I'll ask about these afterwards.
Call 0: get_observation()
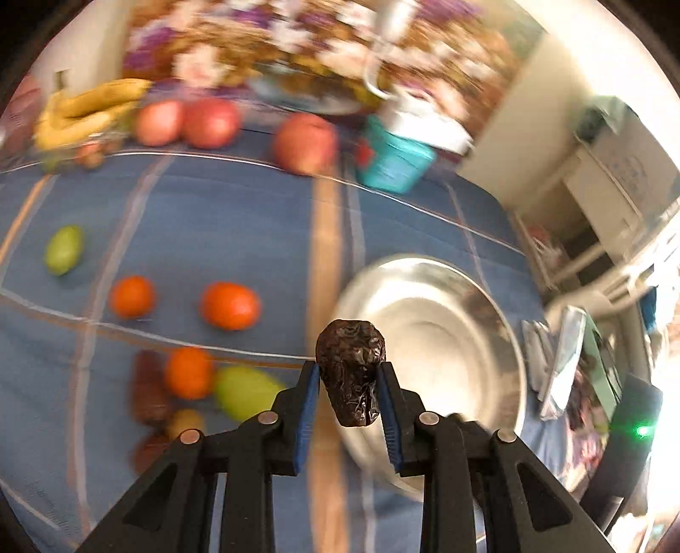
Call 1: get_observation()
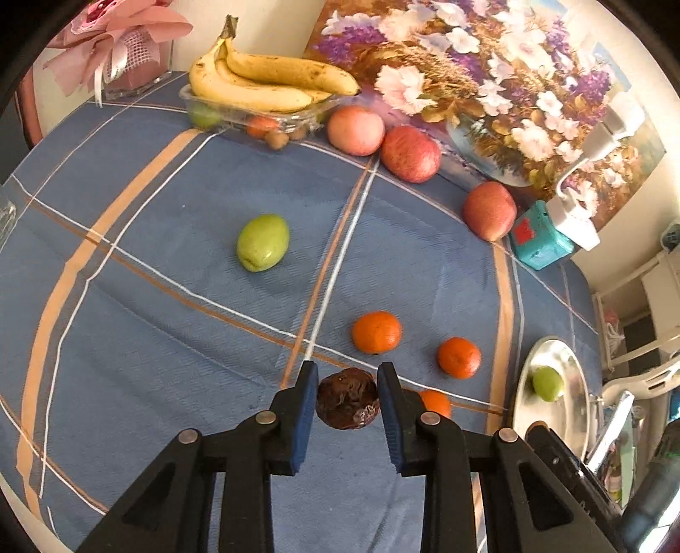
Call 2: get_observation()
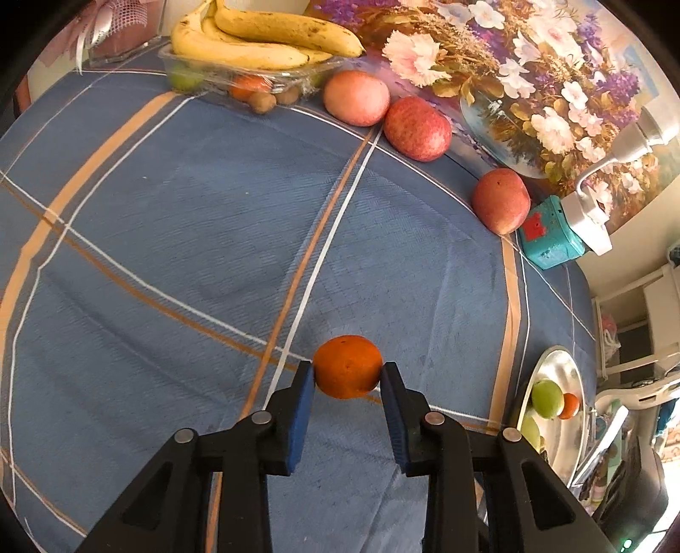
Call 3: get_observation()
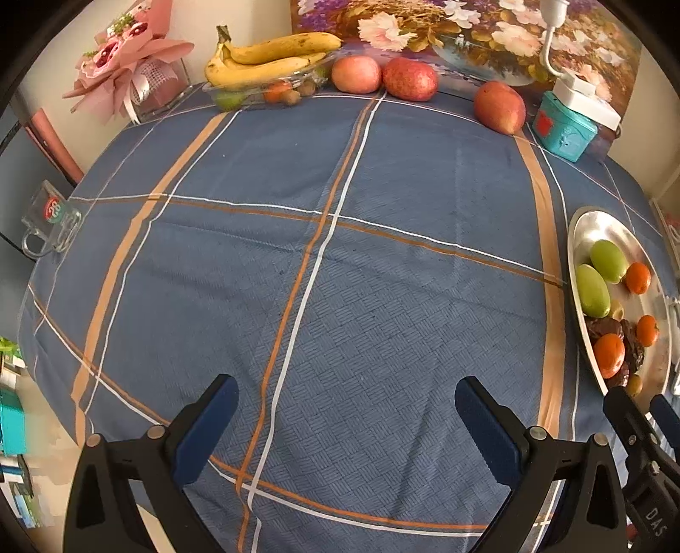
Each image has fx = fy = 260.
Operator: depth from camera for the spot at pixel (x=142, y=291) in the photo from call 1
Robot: 16.1 centimetres
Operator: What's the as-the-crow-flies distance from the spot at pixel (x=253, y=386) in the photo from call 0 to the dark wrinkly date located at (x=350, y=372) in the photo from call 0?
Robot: 6.9 centimetres
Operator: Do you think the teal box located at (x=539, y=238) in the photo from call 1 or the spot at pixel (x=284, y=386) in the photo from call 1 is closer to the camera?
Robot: the spot at pixel (x=284, y=386) in the photo from call 1
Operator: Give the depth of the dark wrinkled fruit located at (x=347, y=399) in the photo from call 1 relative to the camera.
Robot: 11.6 centimetres
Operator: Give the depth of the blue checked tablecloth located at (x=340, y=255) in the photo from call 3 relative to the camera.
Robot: 19.6 centimetres
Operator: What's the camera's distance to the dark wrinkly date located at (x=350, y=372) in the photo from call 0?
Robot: 11.7 centimetres
